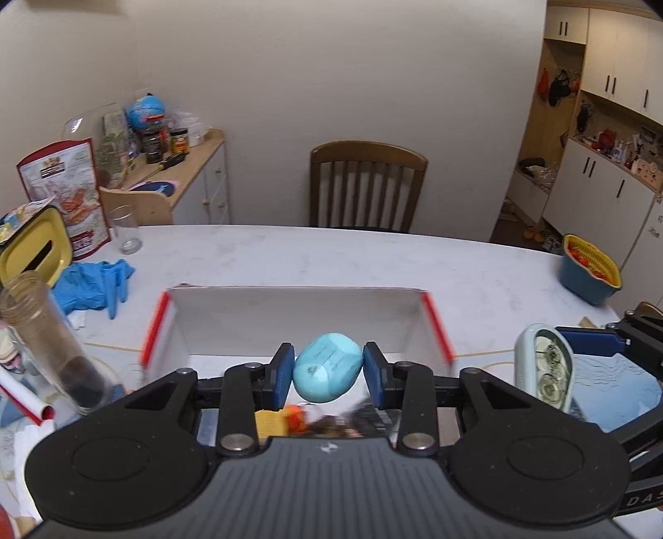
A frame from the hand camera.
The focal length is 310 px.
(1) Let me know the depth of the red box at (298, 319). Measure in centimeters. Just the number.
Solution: 33.7
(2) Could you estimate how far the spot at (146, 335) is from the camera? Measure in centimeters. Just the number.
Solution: 37.2
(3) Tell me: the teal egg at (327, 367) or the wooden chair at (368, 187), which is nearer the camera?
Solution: teal egg
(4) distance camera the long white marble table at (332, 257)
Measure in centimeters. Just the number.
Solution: 54.2
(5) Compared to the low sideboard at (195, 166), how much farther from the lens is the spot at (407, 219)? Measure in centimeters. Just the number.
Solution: 45.9
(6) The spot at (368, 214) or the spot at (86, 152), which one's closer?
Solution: spot at (86, 152)
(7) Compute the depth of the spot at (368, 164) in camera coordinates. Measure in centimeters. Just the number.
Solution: 115.6
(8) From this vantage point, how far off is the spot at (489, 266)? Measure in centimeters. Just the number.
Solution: 56.8
